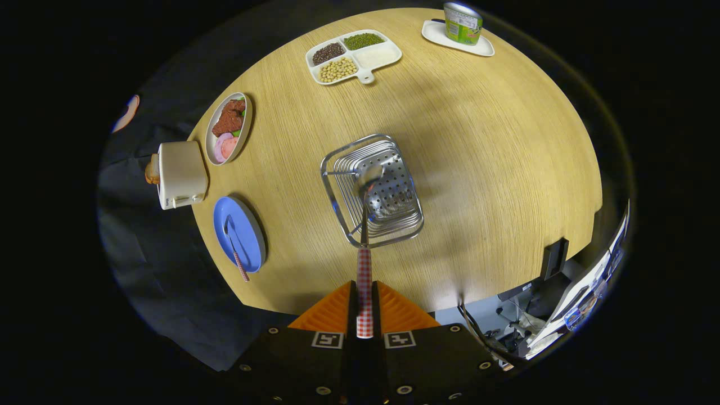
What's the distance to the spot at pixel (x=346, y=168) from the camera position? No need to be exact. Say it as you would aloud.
Twenty-six centimetres.
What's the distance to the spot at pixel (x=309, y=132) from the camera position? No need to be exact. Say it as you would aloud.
Twenty-seven centimetres.
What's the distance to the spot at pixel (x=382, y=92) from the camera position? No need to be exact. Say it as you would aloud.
Twenty-two centimetres.
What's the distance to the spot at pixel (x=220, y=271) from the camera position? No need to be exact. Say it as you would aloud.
Fifty centimetres.
